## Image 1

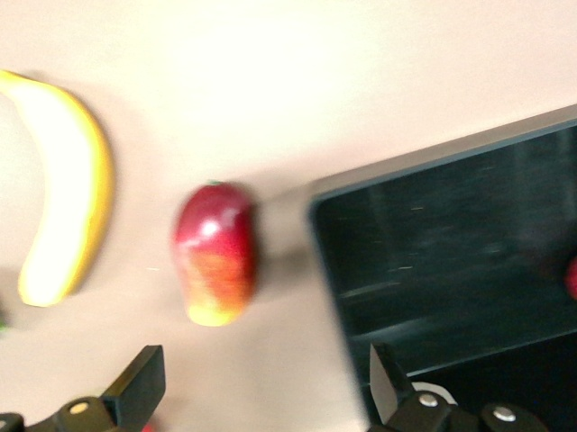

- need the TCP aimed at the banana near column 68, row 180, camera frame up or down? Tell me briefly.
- Up, in the image.
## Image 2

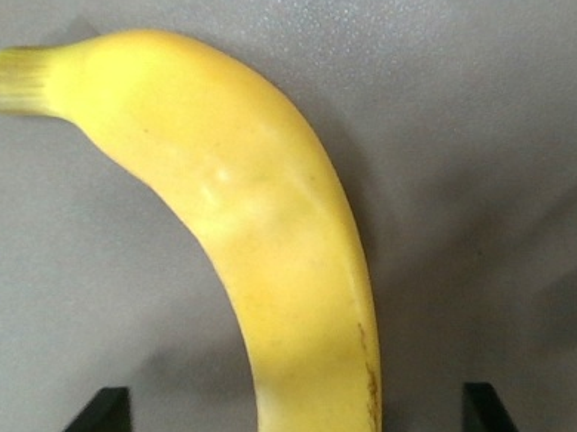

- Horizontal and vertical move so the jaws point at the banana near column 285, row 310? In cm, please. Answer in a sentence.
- The offset is 0.1cm to the left and 3.6cm up.
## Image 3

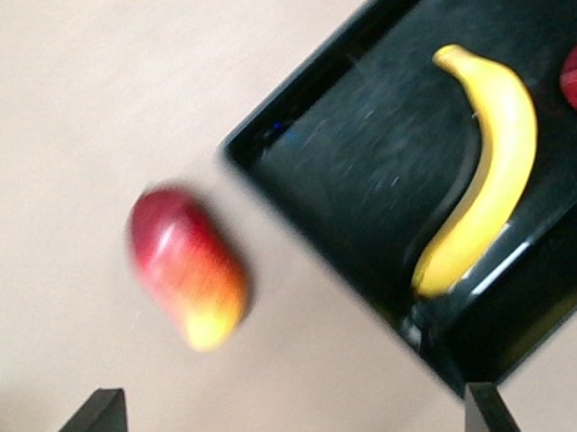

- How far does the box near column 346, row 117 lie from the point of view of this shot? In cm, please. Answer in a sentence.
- The box near column 346, row 117 sits about 44.8cm away.
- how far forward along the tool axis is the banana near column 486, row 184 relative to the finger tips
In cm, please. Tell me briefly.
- Estimated 24.9cm.
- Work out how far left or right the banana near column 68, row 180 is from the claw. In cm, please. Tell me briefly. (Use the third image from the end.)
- 16.5cm to the left or so.
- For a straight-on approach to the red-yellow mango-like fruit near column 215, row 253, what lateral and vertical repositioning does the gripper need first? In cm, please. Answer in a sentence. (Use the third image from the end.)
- Shift it 4.6cm to the left and 2.9cm up.
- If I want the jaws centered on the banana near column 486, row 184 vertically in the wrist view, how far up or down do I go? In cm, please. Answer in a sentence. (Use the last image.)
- Offset is 3.9cm up.
